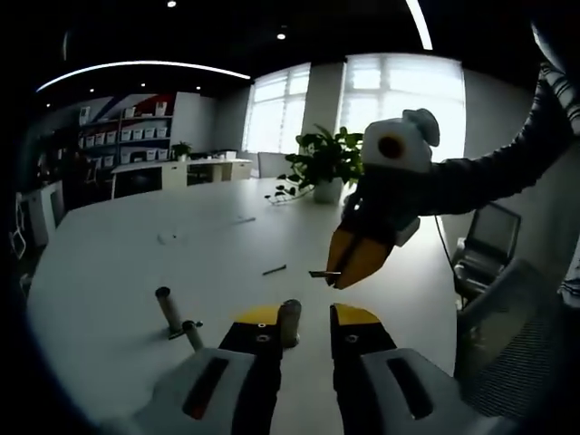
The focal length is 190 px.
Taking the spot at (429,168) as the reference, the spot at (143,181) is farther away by 126.3 in.
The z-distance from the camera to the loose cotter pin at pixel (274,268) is 13.8 in.
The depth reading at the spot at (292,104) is 123.7 in.
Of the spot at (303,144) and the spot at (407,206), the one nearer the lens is the spot at (407,206).
